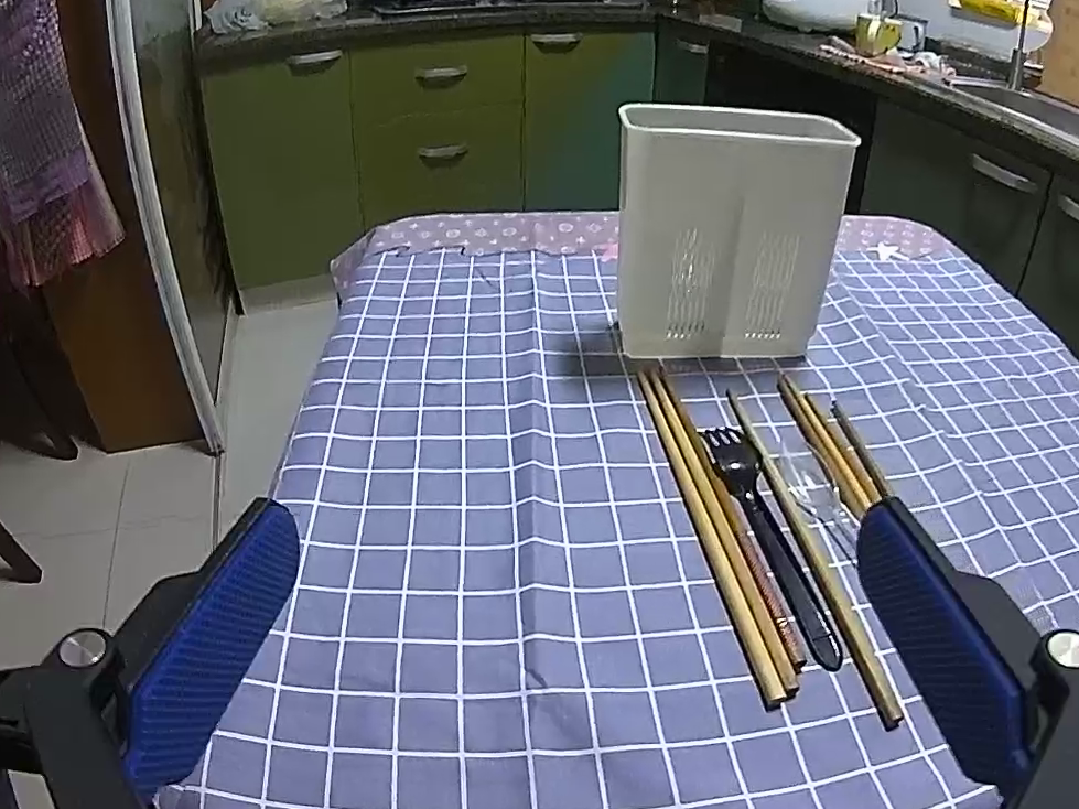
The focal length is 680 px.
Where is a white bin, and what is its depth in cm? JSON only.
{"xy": [732, 201], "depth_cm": 39.4}
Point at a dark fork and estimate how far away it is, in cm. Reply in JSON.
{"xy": [732, 454], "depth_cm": 37.1}
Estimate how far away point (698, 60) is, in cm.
168.6
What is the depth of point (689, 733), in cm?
23.0
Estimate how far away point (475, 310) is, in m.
0.507
